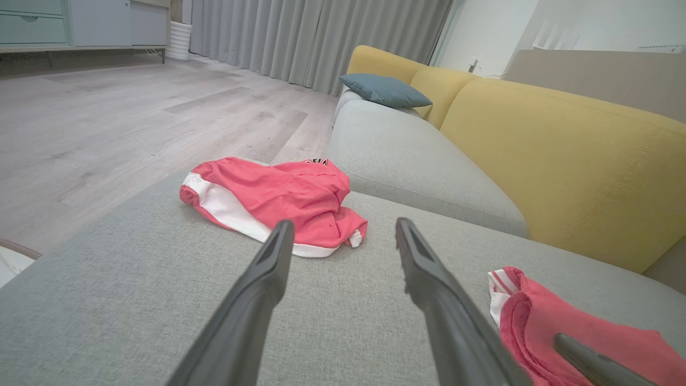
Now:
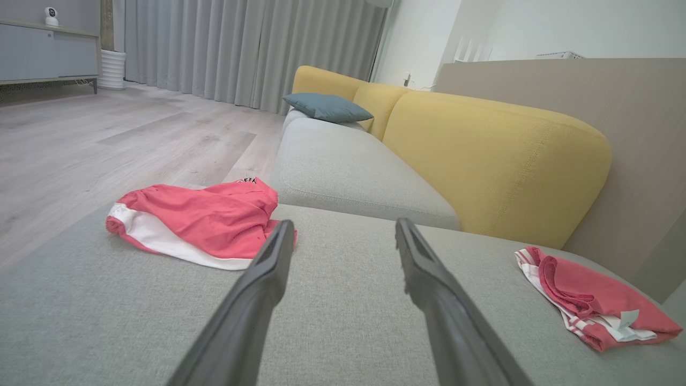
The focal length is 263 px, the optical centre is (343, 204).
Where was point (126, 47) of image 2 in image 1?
[192, 19]
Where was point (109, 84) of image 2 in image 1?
[175, 55]
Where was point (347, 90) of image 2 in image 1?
[405, 73]
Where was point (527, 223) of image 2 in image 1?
[609, 241]
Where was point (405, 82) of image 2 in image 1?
[470, 68]
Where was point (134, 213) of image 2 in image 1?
[208, 185]
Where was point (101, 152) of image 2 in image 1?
[166, 119]
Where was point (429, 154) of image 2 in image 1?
[495, 149]
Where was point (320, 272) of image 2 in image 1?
[392, 270]
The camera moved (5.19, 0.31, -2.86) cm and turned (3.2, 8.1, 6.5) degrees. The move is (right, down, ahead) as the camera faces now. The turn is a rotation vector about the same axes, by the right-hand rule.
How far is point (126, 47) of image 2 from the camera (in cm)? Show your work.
Match in image 1: (192, 19)
Lens distortion: too large to triangulate
Depth: about 297.2 cm
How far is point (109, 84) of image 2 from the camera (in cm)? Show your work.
Match in image 1: (175, 55)
Lens distortion: too large to triangulate
Depth: about 250.1 cm
